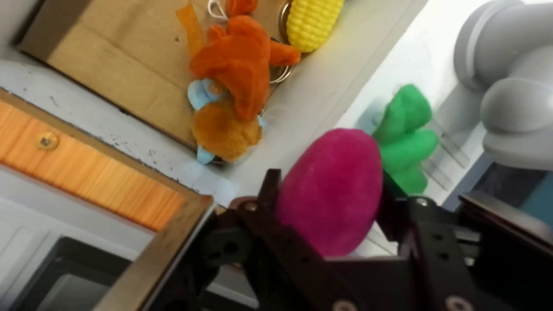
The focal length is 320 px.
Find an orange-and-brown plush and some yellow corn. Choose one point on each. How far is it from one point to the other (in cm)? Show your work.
Orange-and-brown plush: pixel (233, 61), depth ≈ 17.1 cm
Yellow corn: pixel (313, 13), depth ≈ 20.6 cm
Difference across the image ≈ 6.3 cm
Depth difference = 20.6 − 17.1 = 3.5 cm
Distance = √(difference across the image² + depth difference²) = √(6.3² + 3.5²) = 7.2 cm
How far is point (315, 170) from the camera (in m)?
0.129
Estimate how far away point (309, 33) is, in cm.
21.5
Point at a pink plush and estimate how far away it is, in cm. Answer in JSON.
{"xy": [331, 188], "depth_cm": 12.6}
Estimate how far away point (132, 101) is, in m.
0.202
